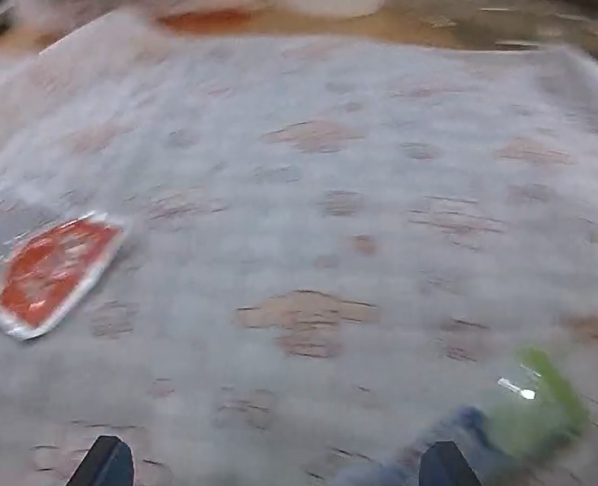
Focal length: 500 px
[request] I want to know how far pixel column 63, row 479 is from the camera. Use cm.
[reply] about 13.5 centimetres
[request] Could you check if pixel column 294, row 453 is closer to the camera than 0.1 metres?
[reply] no
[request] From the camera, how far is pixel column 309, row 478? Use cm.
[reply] about 14.1 centimetres
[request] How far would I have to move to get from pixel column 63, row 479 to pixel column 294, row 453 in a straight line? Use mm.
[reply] about 76 millimetres
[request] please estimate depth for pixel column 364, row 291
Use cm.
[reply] about 19.9 centimetres
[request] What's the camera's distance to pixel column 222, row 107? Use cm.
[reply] about 31.1 centimetres
